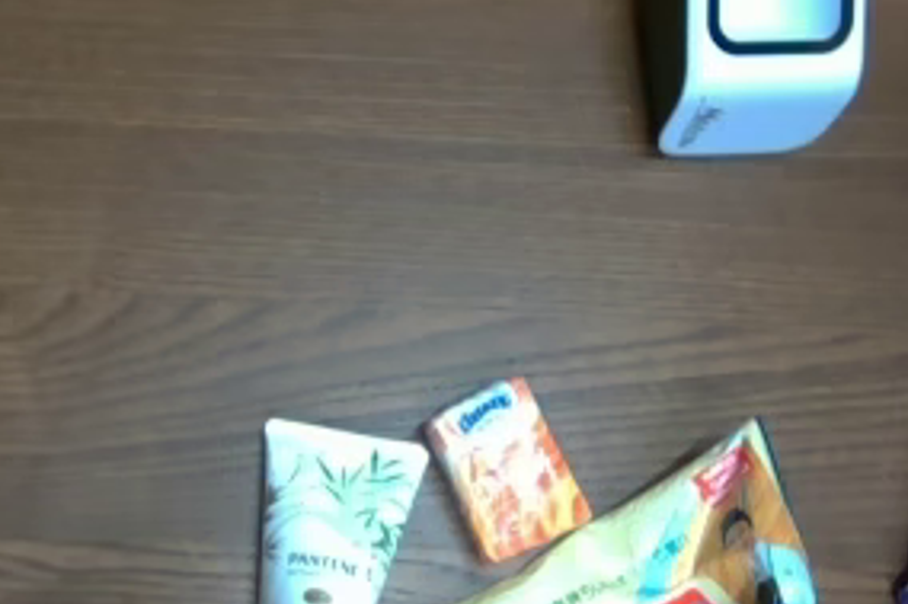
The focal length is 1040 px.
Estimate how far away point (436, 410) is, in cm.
51.4
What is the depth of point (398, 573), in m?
0.50
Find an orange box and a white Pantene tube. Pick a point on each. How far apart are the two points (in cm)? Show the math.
Orange box: at (493, 442), depth ≈ 48.3 cm
White Pantene tube: at (337, 474), depth ≈ 48.1 cm
Offset across the image ≈ 7.4 cm
Depth offset = 48.3 - 48.1 = 0.2 cm
Total distance = √(offset across the image² + depth offset²) = √(7.4² + 0.2²) = 7.4 cm
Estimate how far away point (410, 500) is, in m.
0.49
